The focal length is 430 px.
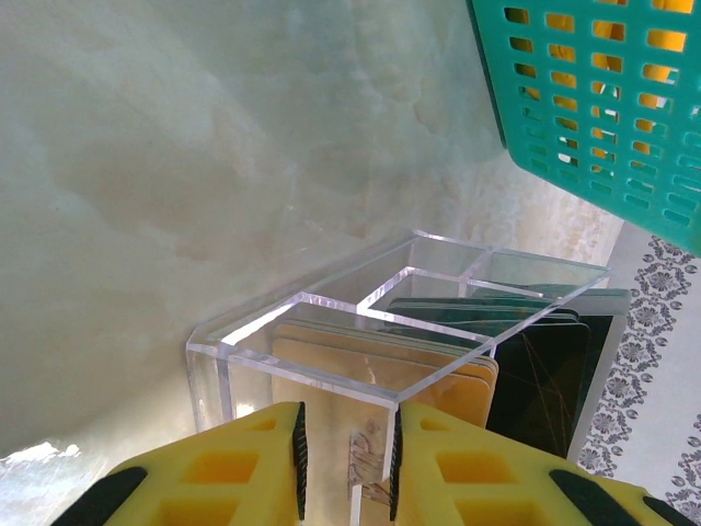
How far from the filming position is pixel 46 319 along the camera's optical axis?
0.245ft

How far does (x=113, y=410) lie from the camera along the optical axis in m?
0.090

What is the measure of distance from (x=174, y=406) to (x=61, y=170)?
5.9 cm

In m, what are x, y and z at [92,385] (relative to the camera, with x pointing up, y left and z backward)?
(-0.024, 0.050, -0.085)

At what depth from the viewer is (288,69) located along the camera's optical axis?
9.7 cm

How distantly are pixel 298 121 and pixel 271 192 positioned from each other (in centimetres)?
1.8

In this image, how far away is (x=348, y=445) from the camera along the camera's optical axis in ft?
0.332

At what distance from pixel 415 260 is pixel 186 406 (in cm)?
10.0

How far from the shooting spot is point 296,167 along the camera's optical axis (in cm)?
10.9

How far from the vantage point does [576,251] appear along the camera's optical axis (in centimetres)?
42.9

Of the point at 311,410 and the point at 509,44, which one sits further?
the point at 509,44

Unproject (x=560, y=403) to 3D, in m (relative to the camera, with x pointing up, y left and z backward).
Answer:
(-0.045, -0.071, -0.139)

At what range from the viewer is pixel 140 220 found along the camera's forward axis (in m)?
0.082

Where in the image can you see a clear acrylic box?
[317, 317]

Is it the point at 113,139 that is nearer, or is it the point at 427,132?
the point at 113,139

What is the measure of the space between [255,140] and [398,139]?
0.186 ft

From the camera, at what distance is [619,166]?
0.499 feet

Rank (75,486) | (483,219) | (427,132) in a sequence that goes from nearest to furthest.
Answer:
(75,486) → (427,132) → (483,219)
